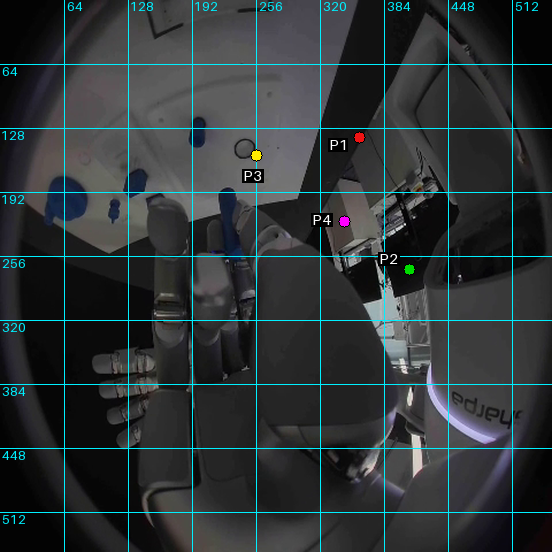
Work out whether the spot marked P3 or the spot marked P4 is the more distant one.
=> I think the spot marked P4.
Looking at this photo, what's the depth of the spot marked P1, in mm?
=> It's about 154 millimeters away.
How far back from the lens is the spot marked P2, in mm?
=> Roughly 761 millimeters.
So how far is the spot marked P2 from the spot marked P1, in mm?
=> Around 984 millimeters, point to point.
